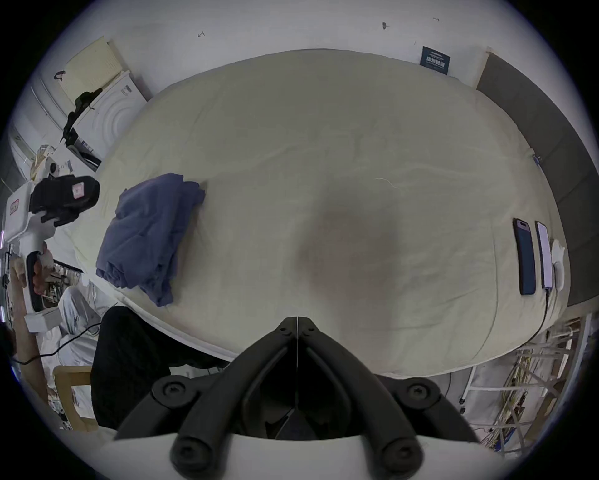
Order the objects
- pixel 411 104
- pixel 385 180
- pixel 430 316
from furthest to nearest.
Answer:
pixel 411 104, pixel 385 180, pixel 430 316

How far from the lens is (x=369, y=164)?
23.1 cm

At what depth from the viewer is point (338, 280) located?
19.3 cm

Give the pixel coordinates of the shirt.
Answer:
(146,234)

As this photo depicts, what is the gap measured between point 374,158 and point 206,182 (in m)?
0.267

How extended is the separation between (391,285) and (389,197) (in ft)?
0.373

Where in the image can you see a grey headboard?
(534, 130)

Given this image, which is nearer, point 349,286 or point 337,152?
point 349,286

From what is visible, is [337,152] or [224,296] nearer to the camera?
[224,296]

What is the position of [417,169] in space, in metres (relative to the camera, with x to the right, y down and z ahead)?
(0.182, -0.109, 0.221)

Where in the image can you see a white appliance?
[107, 111]

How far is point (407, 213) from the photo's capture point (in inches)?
8.00

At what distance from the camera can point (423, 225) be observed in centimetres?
19.6

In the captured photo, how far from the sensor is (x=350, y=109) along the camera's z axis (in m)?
0.279

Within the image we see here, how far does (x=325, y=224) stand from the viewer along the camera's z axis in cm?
21.3

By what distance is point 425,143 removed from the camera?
0.772 feet

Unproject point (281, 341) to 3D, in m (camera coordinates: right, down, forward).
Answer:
(-0.008, 0.046, 0.074)

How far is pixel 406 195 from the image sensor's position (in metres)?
0.211

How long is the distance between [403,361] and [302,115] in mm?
415

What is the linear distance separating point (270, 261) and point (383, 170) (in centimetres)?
20.2
